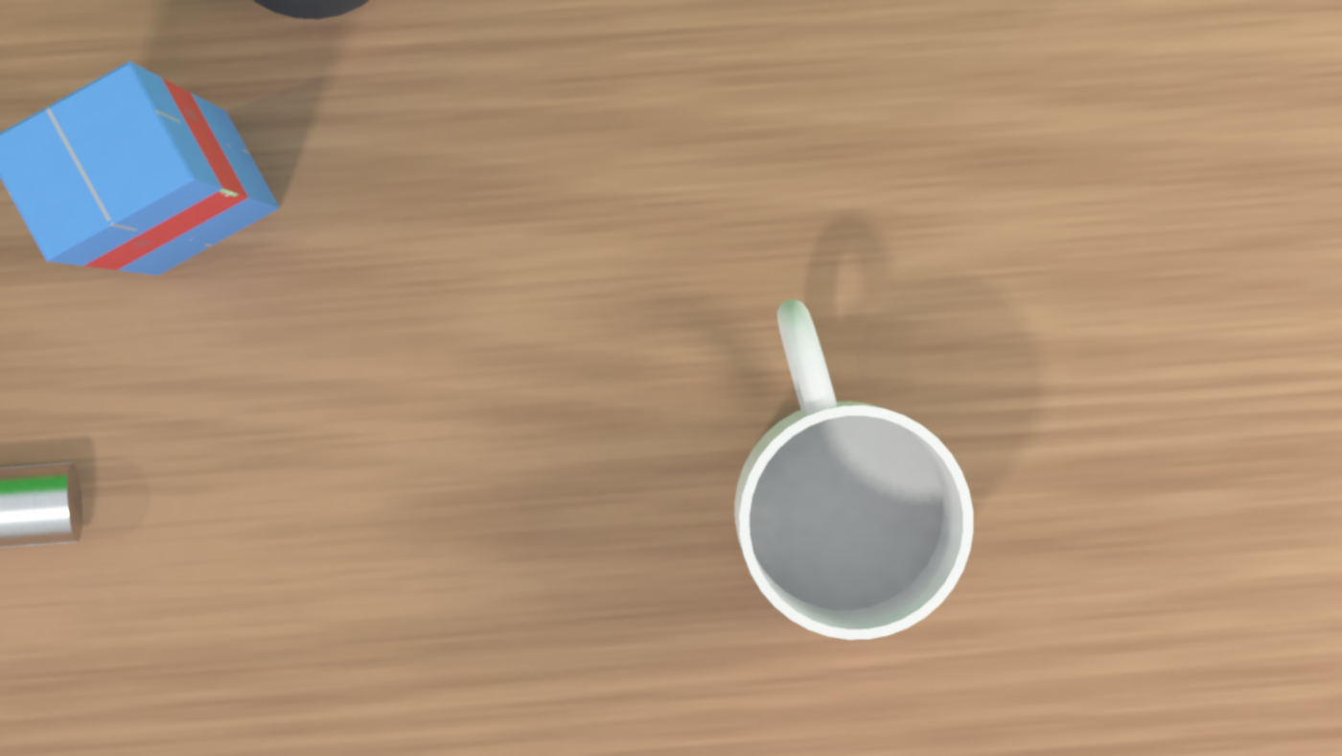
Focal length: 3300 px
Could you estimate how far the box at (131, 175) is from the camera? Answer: 36.3 inches
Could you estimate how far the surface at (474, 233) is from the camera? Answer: 44.2 inches
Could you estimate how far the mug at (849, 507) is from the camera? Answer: 44.1 inches
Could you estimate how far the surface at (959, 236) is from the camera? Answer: 44.2 inches
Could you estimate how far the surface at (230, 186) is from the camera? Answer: 39.5 inches
